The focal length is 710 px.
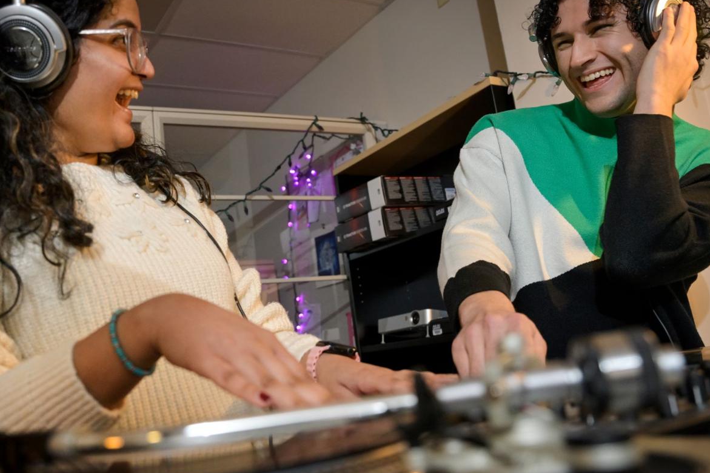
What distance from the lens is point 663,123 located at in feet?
3.64

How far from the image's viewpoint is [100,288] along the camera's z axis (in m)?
0.83

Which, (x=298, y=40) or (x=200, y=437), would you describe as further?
(x=298, y=40)

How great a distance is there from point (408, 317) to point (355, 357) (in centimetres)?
137

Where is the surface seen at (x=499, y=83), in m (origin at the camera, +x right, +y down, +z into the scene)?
(0.43, -0.46, 2.17)

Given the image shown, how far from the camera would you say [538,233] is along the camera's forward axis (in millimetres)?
1260

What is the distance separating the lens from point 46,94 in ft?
3.18

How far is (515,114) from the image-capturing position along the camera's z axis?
4.64 feet

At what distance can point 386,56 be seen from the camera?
133 inches

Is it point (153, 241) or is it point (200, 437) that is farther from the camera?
point (153, 241)

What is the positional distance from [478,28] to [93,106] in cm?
215

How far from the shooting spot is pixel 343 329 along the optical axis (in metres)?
3.32

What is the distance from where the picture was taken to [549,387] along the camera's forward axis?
319 millimetres

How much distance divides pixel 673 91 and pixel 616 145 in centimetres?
12

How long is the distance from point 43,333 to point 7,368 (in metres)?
0.11

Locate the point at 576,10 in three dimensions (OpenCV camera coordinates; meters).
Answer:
(0.40, -0.40, 1.30)

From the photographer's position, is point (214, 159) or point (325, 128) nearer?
point (325, 128)

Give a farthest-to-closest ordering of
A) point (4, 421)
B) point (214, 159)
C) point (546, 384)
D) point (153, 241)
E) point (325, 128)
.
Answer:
point (214, 159)
point (325, 128)
point (153, 241)
point (4, 421)
point (546, 384)

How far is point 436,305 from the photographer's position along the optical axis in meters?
2.68

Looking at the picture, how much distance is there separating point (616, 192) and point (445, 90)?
2.02 m

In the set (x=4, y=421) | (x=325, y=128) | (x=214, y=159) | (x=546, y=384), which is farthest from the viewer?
(x=214, y=159)

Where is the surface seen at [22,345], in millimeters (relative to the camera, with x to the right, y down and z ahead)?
(-371, 122, 781)

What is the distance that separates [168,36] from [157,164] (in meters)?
2.49
